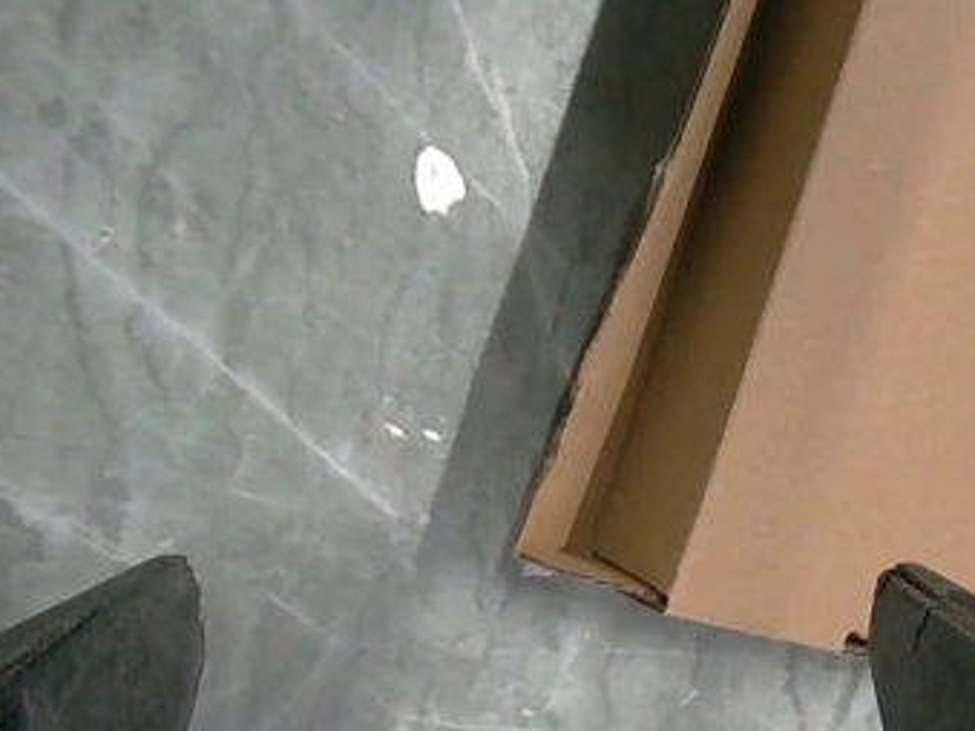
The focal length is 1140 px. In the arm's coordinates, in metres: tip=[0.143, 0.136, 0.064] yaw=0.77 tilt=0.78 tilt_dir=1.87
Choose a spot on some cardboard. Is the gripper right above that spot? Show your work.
Cardboard: at (941, 312)
Where the gripper would land: (422, 479)
Error right in the picture ≈ 0.087 m
Error up in the picture ≈ 0.030 m
Picture right, in the arm's axes = (cos(yaw), sin(yaw)) = (cos(0.77), sin(0.77)) = (0.718, 0.696)
Picture up, in the arm's axes = (-sin(yaw), cos(yaw)) = (-0.696, 0.718)
Move = error right × picture right + error up × picture up = 0.087 × (0.718, 0.696) + 0.030 × (-0.696, 0.718) = (0.042, 0.082) m
New position = tip + move = (0.143, 0.136) + (0.042, 0.082) = (0.185, 0.218) m
Length of the move = √(0.042² + 0.082²) = 0.092 m
Lined up (within 0.02 m)? 0.092 ≥ 0.02, so no
